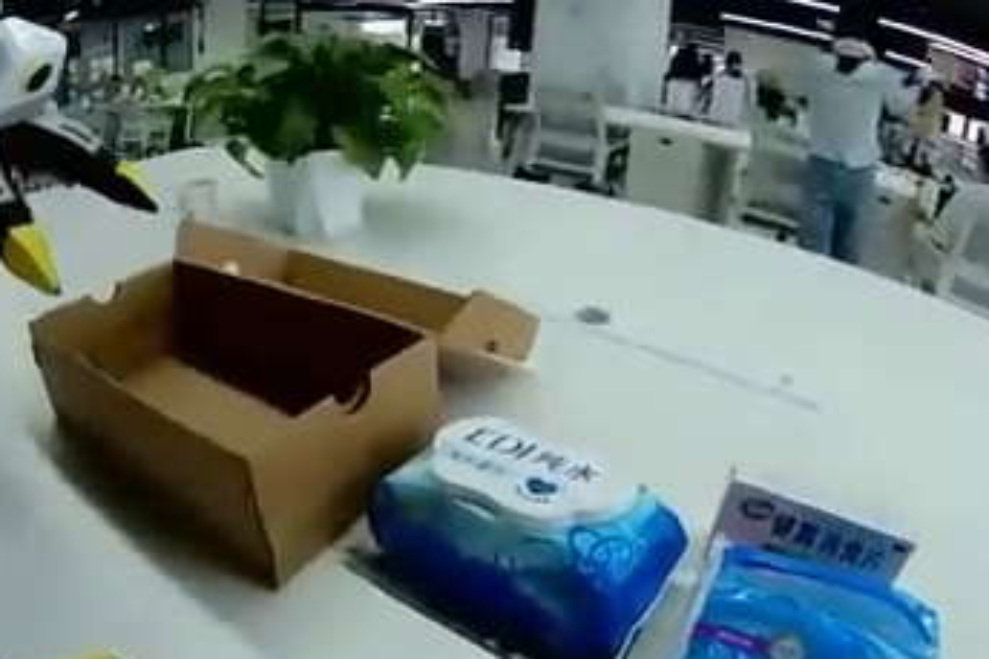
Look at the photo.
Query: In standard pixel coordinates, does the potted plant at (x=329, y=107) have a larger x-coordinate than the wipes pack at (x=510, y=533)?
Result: No.
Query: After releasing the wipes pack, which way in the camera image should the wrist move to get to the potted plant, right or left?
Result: Left.
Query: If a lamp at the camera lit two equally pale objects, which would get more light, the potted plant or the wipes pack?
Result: The wipes pack.
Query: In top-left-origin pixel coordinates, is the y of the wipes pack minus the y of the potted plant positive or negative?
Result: Positive.
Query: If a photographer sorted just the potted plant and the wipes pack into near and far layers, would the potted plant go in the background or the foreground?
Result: The background.
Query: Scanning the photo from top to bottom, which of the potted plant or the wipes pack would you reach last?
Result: The wipes pack.
